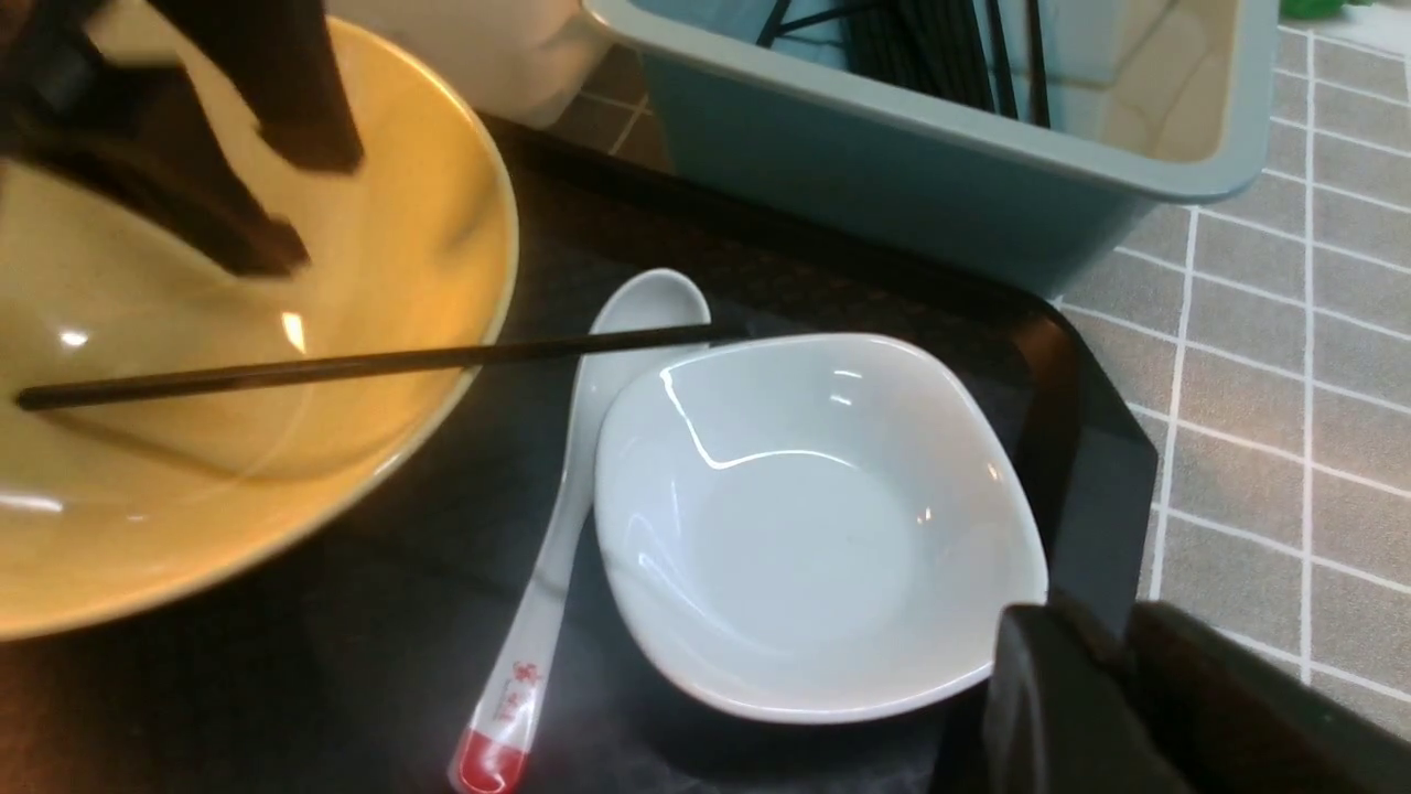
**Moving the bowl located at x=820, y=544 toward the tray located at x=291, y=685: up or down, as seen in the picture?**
Down

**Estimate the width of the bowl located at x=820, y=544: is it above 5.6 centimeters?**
Yes

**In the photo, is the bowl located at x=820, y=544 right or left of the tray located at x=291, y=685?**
Right

